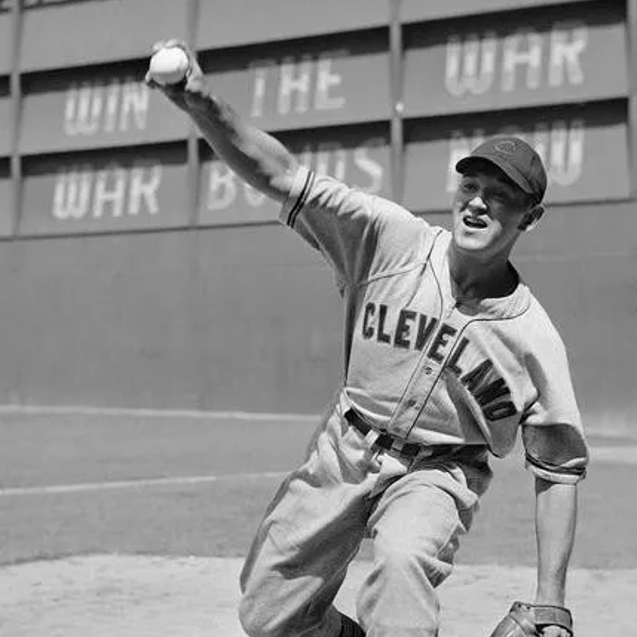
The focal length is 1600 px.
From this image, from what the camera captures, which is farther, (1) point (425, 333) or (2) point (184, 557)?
(2) point (184, 557)

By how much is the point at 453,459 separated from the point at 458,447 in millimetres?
50

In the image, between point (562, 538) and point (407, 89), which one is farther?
point (407, 89)

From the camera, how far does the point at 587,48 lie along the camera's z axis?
26.0m

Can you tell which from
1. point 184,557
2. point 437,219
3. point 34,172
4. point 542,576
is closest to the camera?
point 542,576

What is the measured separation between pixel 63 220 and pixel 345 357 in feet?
90.4

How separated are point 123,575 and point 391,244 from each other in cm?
459

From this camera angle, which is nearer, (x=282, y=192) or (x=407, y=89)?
(x=282, y=192)

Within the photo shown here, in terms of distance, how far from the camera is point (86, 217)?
31359 millimetres

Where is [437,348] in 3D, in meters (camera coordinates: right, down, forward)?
(0.33, 0.08, 4.37)

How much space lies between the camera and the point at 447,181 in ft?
88.5

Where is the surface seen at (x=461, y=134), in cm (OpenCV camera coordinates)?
(242, -311, 2720)

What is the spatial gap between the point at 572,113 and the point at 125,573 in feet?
61.6

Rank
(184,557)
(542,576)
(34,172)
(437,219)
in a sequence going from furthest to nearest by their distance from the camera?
(34,172) > (437,219) > (184,557) > (542,576)

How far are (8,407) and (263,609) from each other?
28.1m

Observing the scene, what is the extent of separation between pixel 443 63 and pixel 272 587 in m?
23.5

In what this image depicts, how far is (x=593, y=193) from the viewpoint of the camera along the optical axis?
84.8 ft

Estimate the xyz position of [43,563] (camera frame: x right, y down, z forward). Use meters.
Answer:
(-1.58, 1.40, 9.11)

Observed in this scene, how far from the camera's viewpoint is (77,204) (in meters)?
31.5

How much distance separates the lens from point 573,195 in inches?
1025

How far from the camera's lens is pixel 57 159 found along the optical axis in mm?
31756

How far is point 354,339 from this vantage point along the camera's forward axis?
178 inches

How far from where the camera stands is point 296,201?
445 cm
